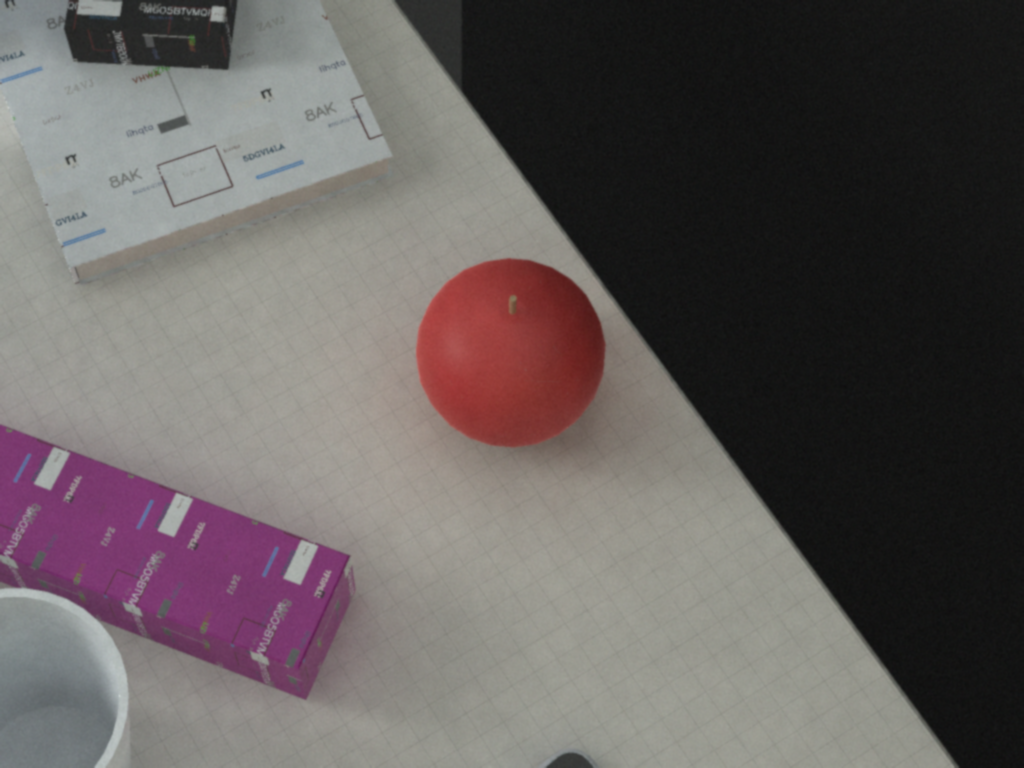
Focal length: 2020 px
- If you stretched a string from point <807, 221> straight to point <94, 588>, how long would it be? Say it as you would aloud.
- Twenty-three inches.
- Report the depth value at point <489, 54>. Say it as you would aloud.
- Sixty-one inches.
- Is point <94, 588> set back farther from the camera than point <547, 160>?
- No.
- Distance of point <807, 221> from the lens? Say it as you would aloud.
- Forty-seven inches.
